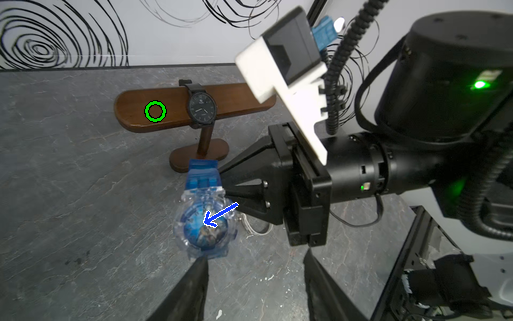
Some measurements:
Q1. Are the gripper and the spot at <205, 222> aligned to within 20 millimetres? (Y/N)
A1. N

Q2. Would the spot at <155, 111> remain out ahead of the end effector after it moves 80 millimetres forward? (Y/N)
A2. Y

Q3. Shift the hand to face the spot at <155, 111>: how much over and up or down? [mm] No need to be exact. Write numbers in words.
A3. left by one hundred twenty millimetres and up by forty-two millimetres

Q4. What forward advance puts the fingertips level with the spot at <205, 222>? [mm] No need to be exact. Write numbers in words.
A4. fourteen millimetres

